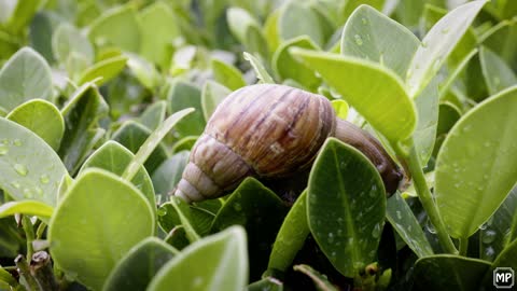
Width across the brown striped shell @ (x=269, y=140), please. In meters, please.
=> Roughly 0.031 meters.
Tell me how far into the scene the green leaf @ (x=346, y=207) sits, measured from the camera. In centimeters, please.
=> Roughly 30.7 centimeters.
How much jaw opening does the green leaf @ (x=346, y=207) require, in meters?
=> Roughly 0.025 meters.
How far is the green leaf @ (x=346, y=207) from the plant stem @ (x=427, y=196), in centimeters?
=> Roughly 2.7 centimeters.
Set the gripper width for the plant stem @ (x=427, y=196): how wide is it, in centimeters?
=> Roughly 0.4 centimeters.
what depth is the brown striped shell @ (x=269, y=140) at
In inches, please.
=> Roughly 12.6 inches.
